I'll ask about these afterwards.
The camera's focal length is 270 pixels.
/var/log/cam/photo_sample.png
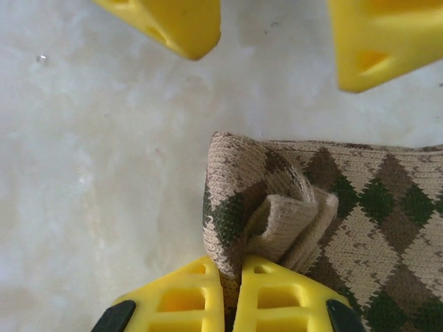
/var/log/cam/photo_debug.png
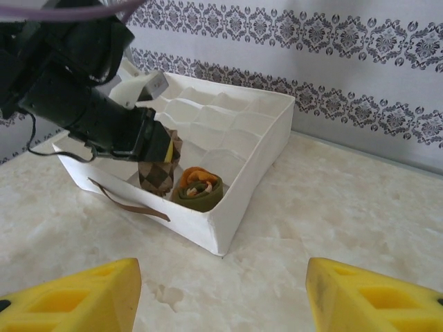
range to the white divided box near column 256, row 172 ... 45.3 centimeters
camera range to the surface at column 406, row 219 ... 43.1 centimeters
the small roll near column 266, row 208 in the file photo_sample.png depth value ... 8.8 centimeters
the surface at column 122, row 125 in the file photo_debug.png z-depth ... 32.9 centimeters
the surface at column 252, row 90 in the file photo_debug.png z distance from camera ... 56.3 centimeters
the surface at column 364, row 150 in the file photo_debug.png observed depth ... 58.3 centimeters
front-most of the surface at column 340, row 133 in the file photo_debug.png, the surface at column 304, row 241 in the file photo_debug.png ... the surface at column 304, row 241 in the file photo_debug.png
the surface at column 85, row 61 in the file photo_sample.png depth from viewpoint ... 12.0 centimeters
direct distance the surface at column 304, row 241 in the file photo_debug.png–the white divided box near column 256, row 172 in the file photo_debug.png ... 13.1 centimeters
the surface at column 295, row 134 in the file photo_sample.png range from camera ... 11.5 centimeters
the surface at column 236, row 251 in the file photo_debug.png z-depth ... 40.9 centimeters
